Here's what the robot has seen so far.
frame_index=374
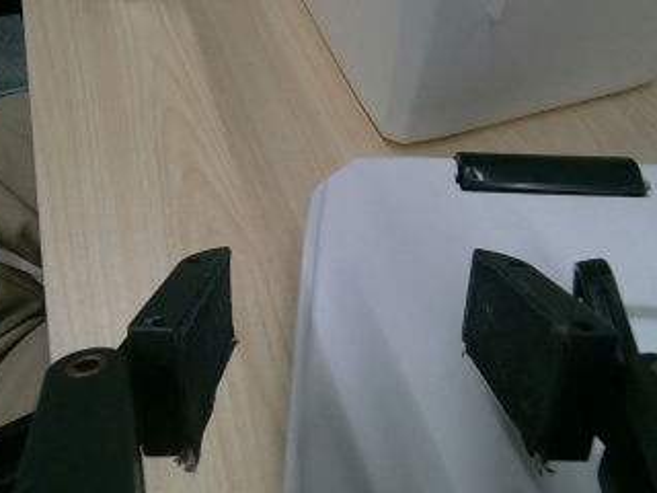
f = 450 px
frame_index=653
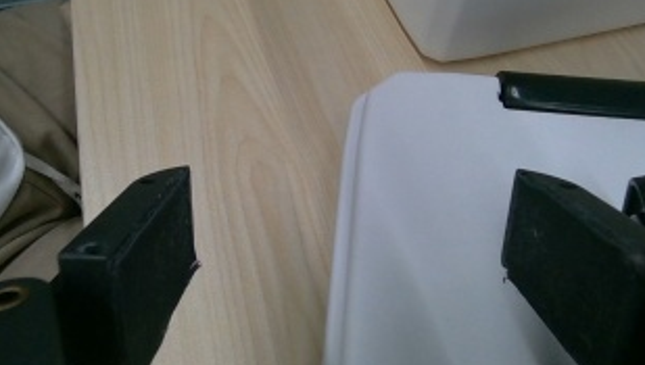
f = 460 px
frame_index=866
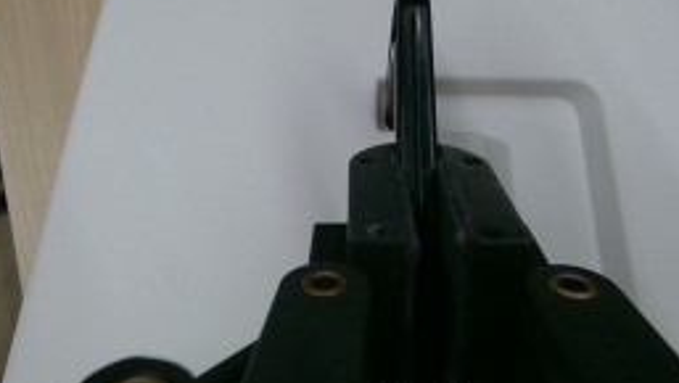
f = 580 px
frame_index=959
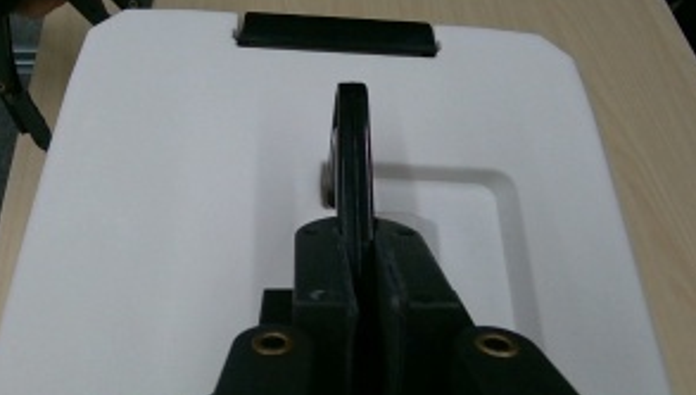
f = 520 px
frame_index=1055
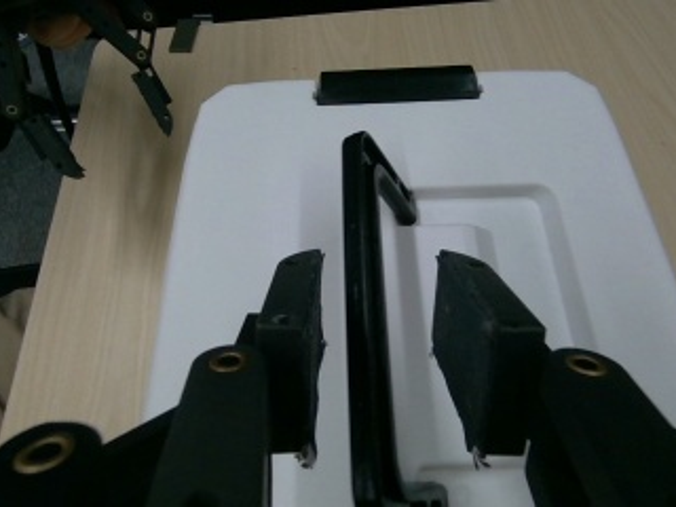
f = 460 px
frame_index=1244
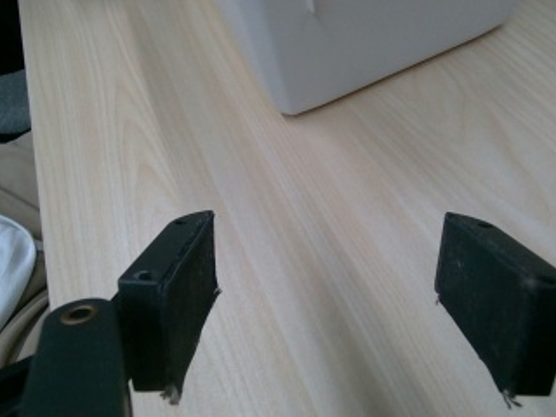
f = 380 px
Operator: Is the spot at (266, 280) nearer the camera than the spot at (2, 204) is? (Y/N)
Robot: Y
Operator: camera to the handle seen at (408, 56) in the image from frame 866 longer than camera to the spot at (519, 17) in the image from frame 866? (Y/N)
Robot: N
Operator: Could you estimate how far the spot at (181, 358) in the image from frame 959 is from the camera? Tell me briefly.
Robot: Close to 4.5 inches.
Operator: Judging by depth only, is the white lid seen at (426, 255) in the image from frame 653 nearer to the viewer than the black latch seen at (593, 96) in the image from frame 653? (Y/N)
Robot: Y
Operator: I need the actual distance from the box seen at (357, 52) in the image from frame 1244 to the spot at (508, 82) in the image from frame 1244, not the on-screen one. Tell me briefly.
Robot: They're about 3.5 inches apart.
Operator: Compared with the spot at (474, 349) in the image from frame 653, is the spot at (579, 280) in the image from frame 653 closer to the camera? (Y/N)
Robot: Y
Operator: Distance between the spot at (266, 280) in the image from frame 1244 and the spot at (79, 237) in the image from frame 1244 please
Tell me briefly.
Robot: I get 4.6 inches.
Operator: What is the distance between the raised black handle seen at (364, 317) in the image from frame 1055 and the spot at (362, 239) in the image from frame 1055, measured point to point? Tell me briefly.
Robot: My estimate is 0.7 inches.
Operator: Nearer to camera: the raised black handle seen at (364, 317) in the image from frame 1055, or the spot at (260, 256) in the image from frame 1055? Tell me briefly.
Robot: The raised black handle seen at (364, 317) in the image from frame 1055 is closest.
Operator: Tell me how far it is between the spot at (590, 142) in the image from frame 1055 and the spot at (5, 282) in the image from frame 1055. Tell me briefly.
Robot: It comes to 22.3 inches.
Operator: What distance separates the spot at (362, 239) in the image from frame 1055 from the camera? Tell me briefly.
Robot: It's about 4.0 inches away.
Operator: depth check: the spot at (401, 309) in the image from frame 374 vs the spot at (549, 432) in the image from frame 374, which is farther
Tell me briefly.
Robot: The spot at (401, 309) in the image from frame 374, by depth.
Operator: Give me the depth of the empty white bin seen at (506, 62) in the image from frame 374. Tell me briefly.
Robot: 7.1 inches.
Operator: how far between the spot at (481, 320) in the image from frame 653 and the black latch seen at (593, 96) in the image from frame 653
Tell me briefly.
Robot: approx 3.9 inches
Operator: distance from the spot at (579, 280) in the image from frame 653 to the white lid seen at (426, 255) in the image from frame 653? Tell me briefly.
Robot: I'd say 2.5 inches.
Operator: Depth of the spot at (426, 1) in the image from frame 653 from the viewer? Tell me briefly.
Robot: Maybe 7.5 inches.
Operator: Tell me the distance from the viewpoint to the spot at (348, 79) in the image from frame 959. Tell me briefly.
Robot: Looks like 6.9 inches.
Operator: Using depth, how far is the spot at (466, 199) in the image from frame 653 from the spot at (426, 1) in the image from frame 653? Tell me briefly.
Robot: I get 3.6 inches.
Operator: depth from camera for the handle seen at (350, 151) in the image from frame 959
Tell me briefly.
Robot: Around 4.7 inches.
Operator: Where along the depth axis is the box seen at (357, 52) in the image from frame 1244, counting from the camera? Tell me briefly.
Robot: I'd say 7.7 inches.
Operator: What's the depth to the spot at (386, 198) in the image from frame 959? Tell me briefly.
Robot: The camera is 6.6 inches from the spot at (386, 198) in the image from frame 959.
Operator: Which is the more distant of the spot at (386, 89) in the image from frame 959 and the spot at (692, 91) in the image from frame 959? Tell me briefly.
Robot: The spot at (692, 91) in the image from frame 959 is further away.
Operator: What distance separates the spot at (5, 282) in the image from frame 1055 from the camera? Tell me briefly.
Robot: Close to 19.6 inches.
